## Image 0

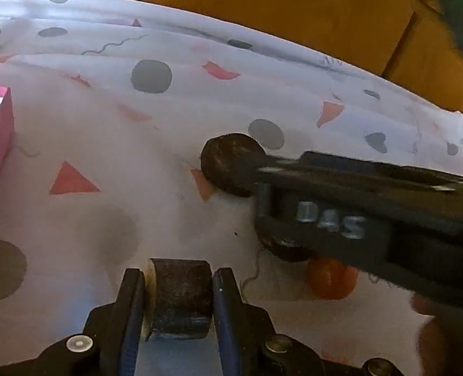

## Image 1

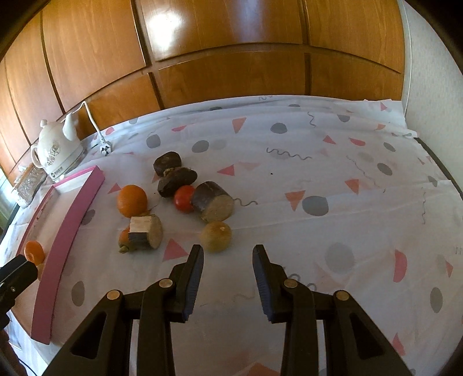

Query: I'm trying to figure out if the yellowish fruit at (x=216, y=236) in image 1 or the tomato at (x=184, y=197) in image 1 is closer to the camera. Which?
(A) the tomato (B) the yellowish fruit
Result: B
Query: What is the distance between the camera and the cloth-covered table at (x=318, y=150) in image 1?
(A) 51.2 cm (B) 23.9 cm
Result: B
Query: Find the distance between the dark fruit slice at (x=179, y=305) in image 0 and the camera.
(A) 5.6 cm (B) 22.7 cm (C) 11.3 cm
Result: C
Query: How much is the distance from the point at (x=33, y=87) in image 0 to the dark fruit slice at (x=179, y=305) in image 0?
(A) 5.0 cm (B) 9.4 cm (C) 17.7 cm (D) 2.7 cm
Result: C
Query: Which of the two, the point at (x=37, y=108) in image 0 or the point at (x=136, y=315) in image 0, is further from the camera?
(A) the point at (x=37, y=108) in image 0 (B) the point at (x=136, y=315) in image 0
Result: A
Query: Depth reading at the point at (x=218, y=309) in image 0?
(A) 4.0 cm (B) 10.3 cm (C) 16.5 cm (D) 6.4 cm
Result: B
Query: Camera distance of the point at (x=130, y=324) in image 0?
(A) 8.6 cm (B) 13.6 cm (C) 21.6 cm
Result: A
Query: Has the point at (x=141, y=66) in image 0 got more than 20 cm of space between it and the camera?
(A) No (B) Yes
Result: B
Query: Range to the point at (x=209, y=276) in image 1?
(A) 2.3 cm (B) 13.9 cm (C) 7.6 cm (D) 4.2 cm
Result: B
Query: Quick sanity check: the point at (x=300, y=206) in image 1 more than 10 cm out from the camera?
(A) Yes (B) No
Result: A
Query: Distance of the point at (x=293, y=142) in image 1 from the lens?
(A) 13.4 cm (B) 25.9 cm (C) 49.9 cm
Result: B
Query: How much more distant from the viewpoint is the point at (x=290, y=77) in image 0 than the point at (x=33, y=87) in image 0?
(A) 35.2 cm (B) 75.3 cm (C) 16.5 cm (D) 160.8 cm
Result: C
